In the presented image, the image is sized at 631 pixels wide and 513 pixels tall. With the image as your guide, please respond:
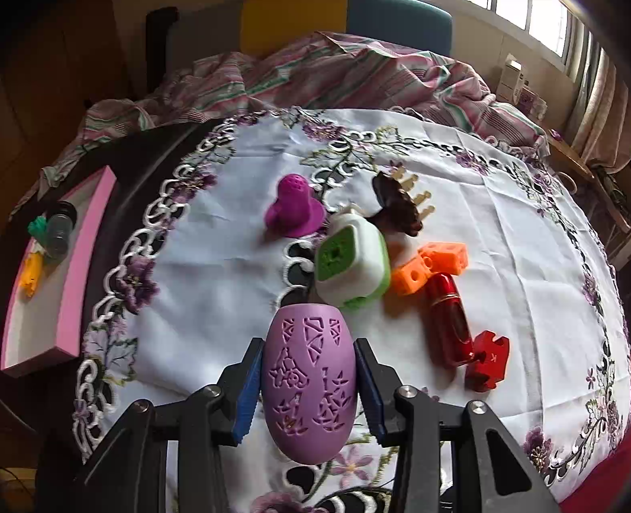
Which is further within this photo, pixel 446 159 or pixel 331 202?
pixel 446 159

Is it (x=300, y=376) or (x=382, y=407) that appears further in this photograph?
(x=300, y=376)

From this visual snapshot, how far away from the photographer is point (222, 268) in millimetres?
198

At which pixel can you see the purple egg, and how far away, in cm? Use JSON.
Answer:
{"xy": [308, 379], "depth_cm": 9.0}

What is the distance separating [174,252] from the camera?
20.5 cm

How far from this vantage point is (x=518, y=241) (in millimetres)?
230

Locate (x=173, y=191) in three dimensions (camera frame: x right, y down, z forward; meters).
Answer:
(-0.172, -0.083, 0.259)

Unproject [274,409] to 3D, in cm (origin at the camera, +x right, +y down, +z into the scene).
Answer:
(-1.6, 6.2, 8.5)

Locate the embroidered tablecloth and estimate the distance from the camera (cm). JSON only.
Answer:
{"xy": [218, 279], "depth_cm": 19.1}

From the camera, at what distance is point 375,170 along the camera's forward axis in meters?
0.284

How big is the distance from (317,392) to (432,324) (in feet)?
0.412

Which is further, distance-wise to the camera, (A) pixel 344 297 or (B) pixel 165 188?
(B) pixel 165 188

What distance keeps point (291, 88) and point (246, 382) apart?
64.4 centimetres

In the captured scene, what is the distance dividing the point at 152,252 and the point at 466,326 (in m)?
0.281

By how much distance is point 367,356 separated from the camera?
0.099m

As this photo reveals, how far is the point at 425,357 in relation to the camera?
158 mm

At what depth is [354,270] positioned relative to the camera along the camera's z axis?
14.8 cm

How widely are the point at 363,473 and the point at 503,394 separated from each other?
0.130 meters

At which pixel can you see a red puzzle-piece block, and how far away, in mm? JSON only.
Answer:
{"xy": [488, 360], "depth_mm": 140}

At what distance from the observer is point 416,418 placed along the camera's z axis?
0.195 ft
